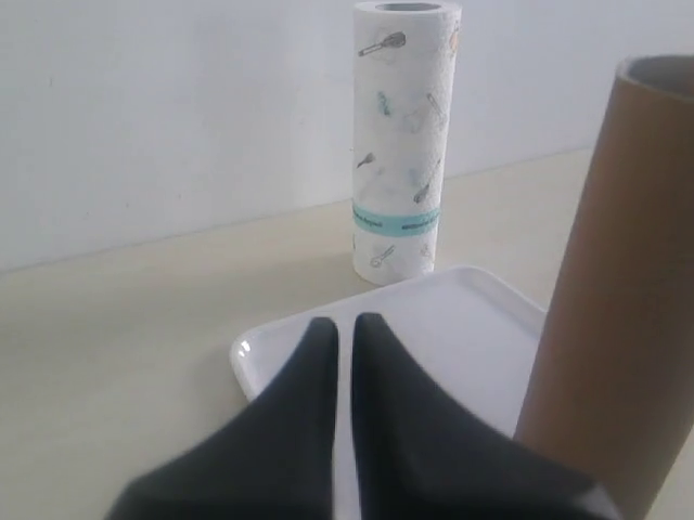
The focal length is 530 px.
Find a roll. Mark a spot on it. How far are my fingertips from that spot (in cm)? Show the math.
Where the fingertips would meet: pixel (352, 377), depth ~ 12.0 cm
Roll: pixel (406, 42), depth ~ 39.6 cm
Forward = object depth - fingertip depth = 39.6 - 12.0 = 27.6 cm
Right of the fingertips ~ 4.4 cm
Down from the fingertips ~ -17.5 cm
Distance = sqrt(forward**2 + right**2 + down**2) = sqrt(27.6**2 + 4.4**2 + (-17.5)**2) = 33.0 cm
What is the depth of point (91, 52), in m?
0.479
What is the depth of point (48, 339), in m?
0.445
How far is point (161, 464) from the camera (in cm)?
34.3
